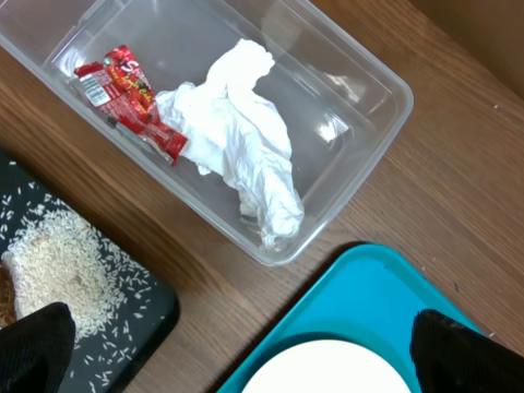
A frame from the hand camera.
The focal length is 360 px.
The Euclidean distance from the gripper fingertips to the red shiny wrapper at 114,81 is 12.3 inches.
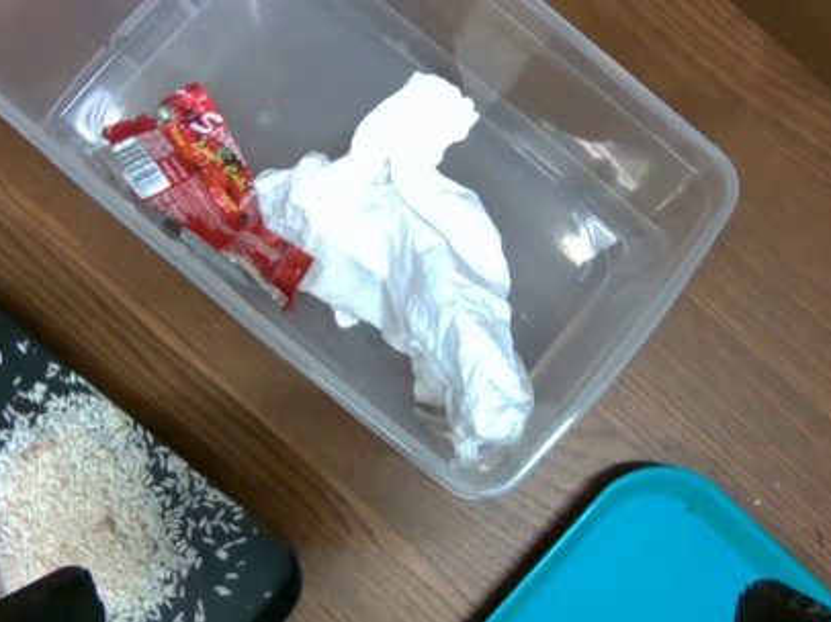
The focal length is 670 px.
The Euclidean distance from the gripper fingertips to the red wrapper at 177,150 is 12.7 inches.
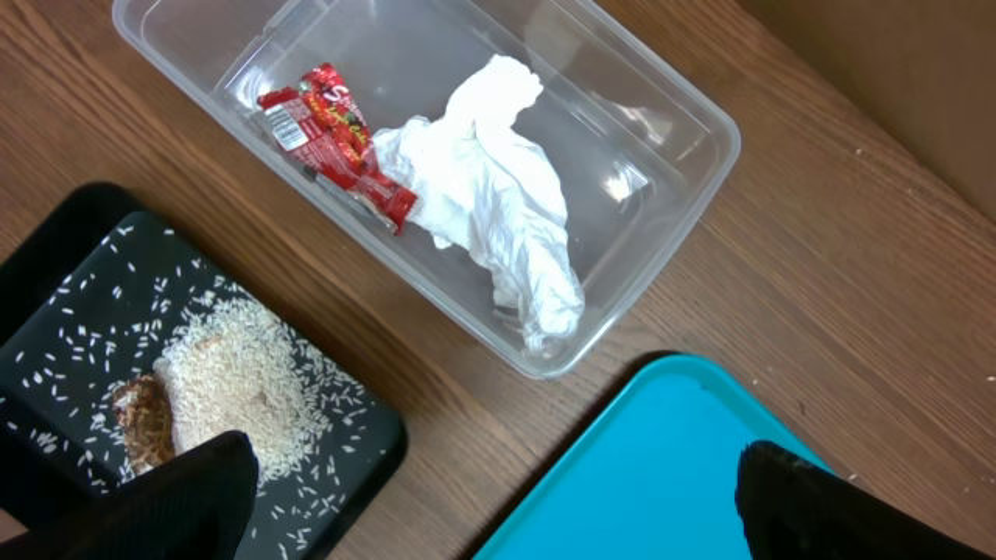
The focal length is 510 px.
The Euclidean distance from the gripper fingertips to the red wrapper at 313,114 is 12.7 inches.
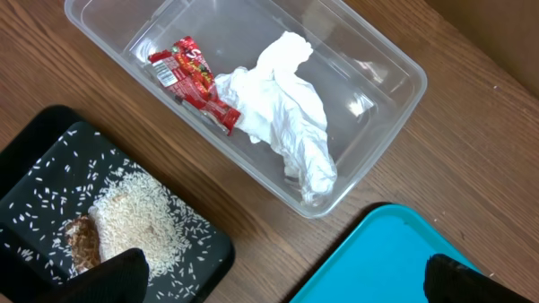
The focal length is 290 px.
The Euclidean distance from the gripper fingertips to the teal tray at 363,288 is 12.3 inches.
